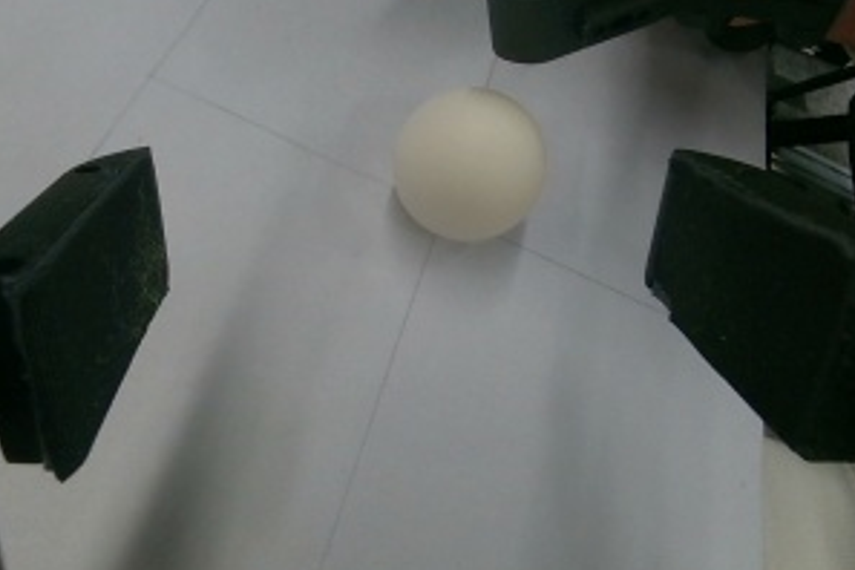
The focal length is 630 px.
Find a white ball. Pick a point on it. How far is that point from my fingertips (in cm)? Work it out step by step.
Where the fingertips would meet: at (395, 211), depth ~ 10.8 cm
White ball: at (467, 156), depth ~ 15.1 cm
Ahead = object depth - fingertip depth = 15.1 - 10.8 = 4.3 cm
Right of the fingertips ~ 1.9 cm
Down from the fingertips ~ -1.5 cm
Total distance = sqrt(ahead**2 + right**2 + down**2) = sqrt(4.3**2 + 1.9**2 + (-1.5)**2) = 4.9 cm
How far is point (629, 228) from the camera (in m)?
0.20
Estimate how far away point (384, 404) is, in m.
0.15
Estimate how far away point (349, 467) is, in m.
0.14
